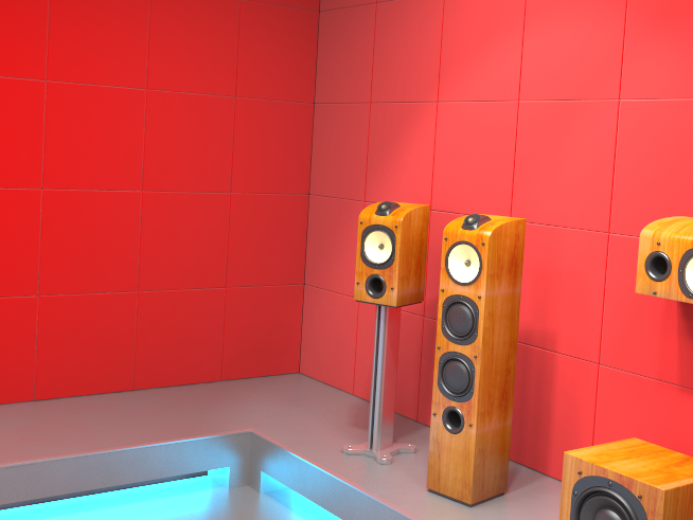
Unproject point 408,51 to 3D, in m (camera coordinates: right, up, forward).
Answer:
(0.30, 1.00, 4.47)

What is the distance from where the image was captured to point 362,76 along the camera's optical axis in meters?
4.76

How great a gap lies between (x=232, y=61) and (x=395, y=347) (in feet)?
5.87

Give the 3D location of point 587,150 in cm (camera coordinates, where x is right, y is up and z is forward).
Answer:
(93, 42, 365)

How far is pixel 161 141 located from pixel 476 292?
77.3 inches

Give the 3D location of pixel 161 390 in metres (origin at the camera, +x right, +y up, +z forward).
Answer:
(-0.93, -0.66, 4.73)

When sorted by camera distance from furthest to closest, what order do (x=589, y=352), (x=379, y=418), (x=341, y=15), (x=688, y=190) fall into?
(x=341, y=15)
(x=379, y=418)
(x=589, y=352)
(x=688, y=190)

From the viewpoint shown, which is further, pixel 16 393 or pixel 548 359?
pixel 16 393

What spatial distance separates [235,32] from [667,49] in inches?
88.6

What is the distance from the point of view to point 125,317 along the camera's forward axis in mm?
4610

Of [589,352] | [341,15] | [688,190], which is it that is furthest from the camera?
[341,15]

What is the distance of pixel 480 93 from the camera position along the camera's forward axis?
13.4 feet

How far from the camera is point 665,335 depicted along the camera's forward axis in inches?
134

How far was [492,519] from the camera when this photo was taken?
337 centimetres

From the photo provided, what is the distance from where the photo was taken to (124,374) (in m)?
4.65

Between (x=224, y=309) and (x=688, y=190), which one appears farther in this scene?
(x=224, y=309)

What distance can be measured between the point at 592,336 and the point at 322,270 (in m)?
1.79

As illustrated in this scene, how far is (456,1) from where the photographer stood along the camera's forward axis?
4.20 m

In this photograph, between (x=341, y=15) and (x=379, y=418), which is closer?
(x=379, y=418)

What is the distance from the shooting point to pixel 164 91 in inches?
180

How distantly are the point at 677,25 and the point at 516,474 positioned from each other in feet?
5.99

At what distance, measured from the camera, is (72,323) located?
4450 mm

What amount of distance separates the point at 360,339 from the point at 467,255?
150 cm
